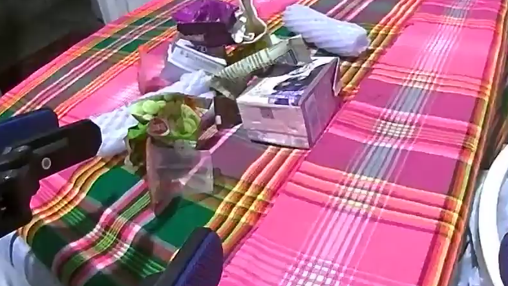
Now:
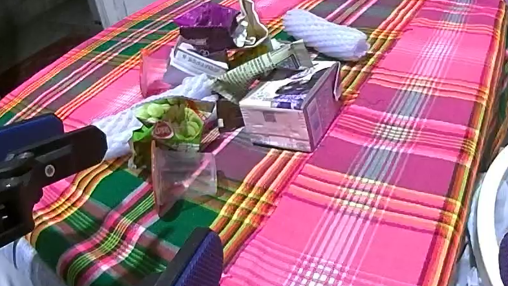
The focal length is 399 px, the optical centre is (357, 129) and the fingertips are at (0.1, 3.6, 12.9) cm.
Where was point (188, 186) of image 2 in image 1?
[184, 184]
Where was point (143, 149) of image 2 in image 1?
[139, 146]
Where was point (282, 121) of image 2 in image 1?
[280, 117]
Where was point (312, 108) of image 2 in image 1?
[310, 104]
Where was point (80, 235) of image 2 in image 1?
[75, 233]
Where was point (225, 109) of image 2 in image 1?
[223, 105]
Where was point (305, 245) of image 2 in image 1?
[302, 244]
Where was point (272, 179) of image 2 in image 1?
[269, 177]
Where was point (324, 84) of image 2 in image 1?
[323, 79]
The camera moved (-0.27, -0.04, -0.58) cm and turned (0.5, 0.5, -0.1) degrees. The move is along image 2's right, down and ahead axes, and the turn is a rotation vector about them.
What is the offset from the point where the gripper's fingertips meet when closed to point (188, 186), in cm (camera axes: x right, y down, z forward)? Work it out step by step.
Same point in image 1: (184, 184)
Lens distortion: too large to triangulate
Depth by eye ≈ 24.0 cm
Right of the camera ≈ -11.0 cm
Down from the camera ≈ 3.7 cm
From the fingertips = (right, down, depth) - fingertips = (-11.0, 3.7, 24.0) - (0.1, 3.6, 12.9) = (-11.1, 0.1, 11.1) cm
Would the fingertips close on that exact spot? no
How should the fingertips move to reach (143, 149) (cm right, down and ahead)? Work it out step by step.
Same point in image 1: (139, 146)
Lens distortion: too large to triangulate
Depth by eye ≈ 23.1 cm
Right of the camera ≈ -13.8 cm
Down from the camera ≈ 1.3 cm
From the fingertips = (right, down, depth) - fingertips = (-13.8, 1.3, 23.1) - (0.1, 3.6, 12.9) = (-13.9, -2.3, 10.2) cm
Would the fingertips close on that exact spot? no
